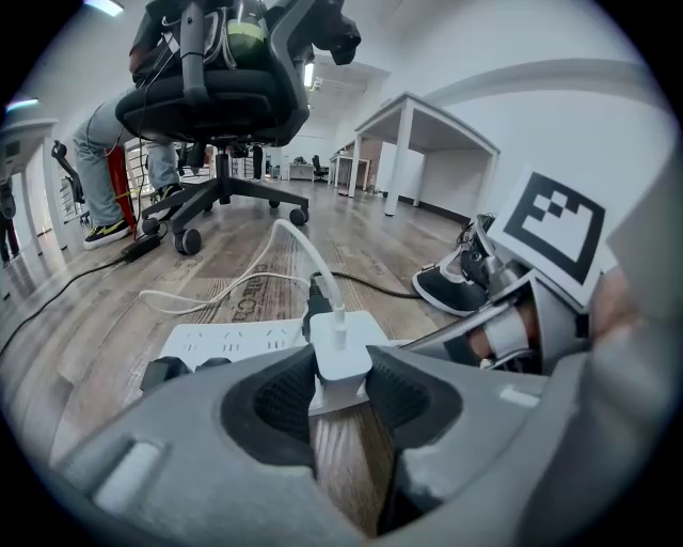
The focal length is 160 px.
**How far is the charger at 342,355 from me, looking through this camera?
[A] 6 cm
[B] 9 cm
[C] 4 cm**
B

**Could you estimate how far point 489,255 is from the camera?
[A] 30 cm
[B] 43 cm**
A

**Point 489,255 is how far from the charger at 342,355?
[A] 85 cm
[B] 172 cm
[C] 42 cm**
C

